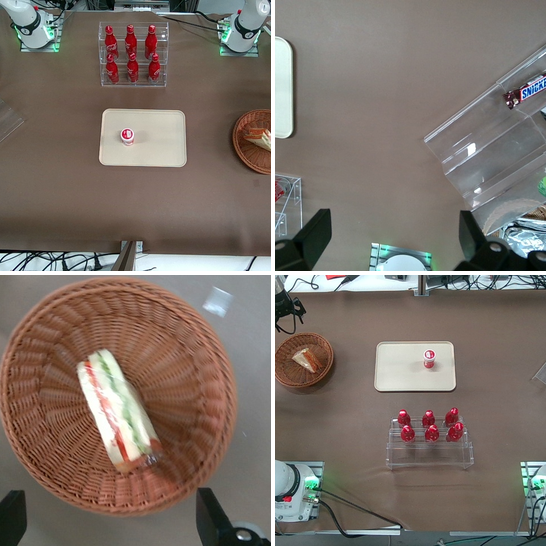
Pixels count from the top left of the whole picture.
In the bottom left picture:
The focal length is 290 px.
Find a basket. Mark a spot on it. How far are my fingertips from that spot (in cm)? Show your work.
Where the fingertips would meet: pixel (108, 479), depth ~ 16.3 cm
Basket: pixel (32, 442), depth ~ 39.5 cm
Ahead = object depth - fingertip depth = 39.5 - 16.3 = 23.2 cm
Right of the fingertips ~ -12.2 cm
Down from the fingertips ~ 2.4 cm
Total distance = sqrt(ahead**2 + right**2 + down**2) = sqrt(23.2**2 + (-12.2)**2 + 2.4**2) = 26.3 cm
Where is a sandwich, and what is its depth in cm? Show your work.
Location: (114, 414)
Edges: (90, 354), (142, 465)
Size in pixels = sqrt((142 - 90)**2 + (465 - 354)**2) = 123 px
Real size ~ 14.3 cm
Distance = focal length * real size / size in pixels = 290 * 14.3 / 123 = 33.7 cm
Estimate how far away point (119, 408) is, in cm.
30.9
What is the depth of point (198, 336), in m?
0.323
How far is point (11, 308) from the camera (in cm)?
40.7
